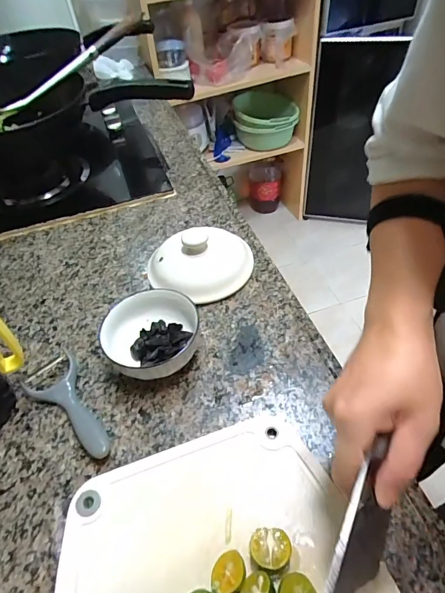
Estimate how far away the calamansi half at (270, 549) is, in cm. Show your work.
Opposite edges: (270, 527), (270, 571)
Actual size ≈ 3.5 cm
Size in pixels = 571 - 527 = 44 px
Focal length ≈ 370 px
Distance from the camera = focal length × actual size / size in pixels = 370 × 3.5 / 44 = 29.4 cm
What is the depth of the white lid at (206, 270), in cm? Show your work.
Opposite edges: (147, 266), (254, 266)
Actual size ≈ 15.5 cm
Size in pixels = 254 - 147 = 107 px
Distance from the camera = focal length × actual size / size in pixels = 370 × 15.5 / 107 = 53.6 cm
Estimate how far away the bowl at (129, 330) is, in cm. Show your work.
Opposite edges: (98, 335), (199, 335)
Actual size ≈ 12.1 cm
Size in pixels = 199 - 98 = 101 px
Distance from the camera = focal length × actual size / size in pixels = 370 × 12.1 / 101 = 44.3 cm
